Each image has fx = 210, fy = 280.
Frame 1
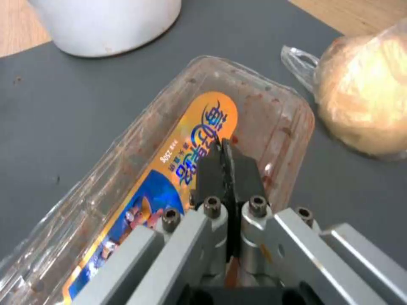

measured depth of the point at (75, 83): 22.9 cm.
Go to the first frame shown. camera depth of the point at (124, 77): 22.8 cm.
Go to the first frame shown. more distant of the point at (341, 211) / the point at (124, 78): The point at (124, 78).
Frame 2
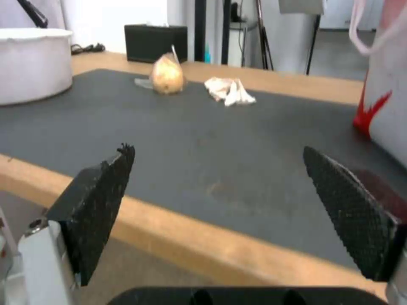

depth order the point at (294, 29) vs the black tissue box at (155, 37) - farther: The point at (294, 29).
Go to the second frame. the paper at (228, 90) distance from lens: 49.0 cm.
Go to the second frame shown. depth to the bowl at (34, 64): 40.4 cm.
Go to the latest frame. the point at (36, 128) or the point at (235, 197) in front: The point at (235, 197).
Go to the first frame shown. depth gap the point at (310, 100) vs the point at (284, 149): 3.0 cm.
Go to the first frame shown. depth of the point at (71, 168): 17.5 cm.
